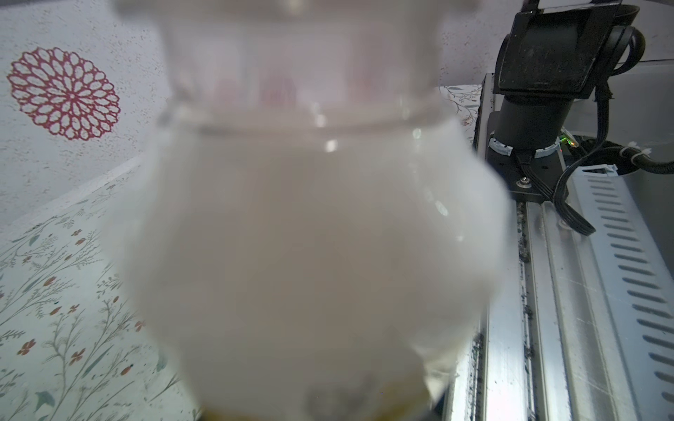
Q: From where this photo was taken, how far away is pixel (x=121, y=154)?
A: About 0.587 m.
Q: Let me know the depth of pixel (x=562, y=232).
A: About 0.218 m.
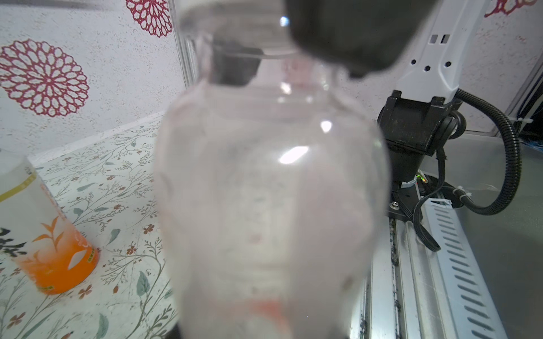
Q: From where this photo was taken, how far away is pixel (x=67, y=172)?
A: About 0.429 m.
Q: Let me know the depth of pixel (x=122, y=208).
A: About 0.331 m.
